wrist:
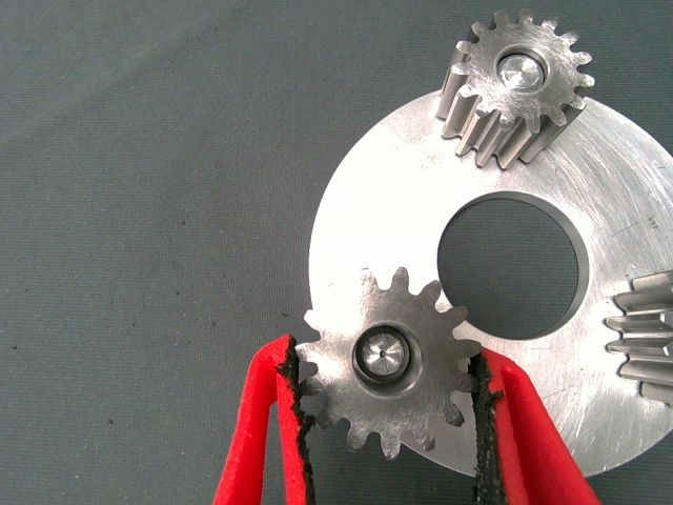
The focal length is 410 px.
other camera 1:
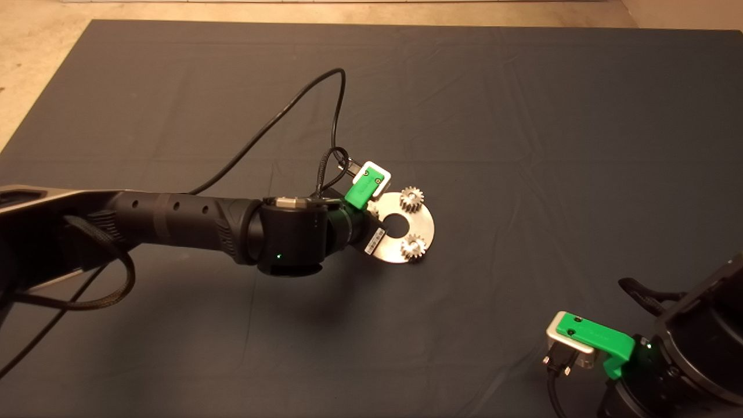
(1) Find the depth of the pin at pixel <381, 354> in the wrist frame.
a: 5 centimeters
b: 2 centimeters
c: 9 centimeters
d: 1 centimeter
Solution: c
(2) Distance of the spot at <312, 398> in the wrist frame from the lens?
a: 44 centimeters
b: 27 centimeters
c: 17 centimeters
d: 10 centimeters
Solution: d
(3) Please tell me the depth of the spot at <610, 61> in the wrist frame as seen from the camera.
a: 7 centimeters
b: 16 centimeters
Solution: b
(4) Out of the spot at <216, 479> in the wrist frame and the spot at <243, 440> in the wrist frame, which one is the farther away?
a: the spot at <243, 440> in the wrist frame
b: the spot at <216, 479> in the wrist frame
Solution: b
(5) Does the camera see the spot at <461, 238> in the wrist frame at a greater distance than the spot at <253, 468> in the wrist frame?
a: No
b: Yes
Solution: b
